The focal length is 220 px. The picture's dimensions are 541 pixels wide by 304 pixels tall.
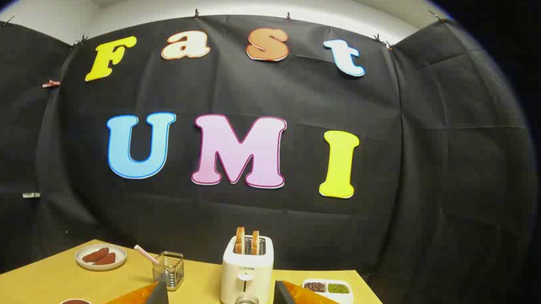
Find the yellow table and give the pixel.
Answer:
(17, 294)

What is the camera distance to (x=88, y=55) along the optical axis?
0.863 meters

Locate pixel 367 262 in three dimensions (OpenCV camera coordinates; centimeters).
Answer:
(47.2, 52.1, 79.7)

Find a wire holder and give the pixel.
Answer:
(168, 270)

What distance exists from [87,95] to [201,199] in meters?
0.890

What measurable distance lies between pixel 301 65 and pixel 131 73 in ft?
2.589

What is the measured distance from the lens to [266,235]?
2.486 ft

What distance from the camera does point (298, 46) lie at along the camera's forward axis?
949 millimetres

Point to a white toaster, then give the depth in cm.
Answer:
(246,273), 40.8 cm

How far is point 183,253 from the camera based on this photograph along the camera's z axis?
2.355 ft

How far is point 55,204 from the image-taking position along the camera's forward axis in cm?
68.8

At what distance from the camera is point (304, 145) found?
2.755 feet

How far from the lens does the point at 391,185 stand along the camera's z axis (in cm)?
86.3

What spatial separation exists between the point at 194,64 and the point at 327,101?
0.599 metres

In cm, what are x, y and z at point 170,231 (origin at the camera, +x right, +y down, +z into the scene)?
(-38.6, 34.6, 73.1)

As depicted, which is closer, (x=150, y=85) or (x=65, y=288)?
(x=65, y=288)

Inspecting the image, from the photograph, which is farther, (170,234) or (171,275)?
(170,234)

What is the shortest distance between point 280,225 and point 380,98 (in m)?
0.821

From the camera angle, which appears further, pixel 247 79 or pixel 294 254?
pixel 247 79

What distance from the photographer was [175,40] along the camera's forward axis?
90.0cm
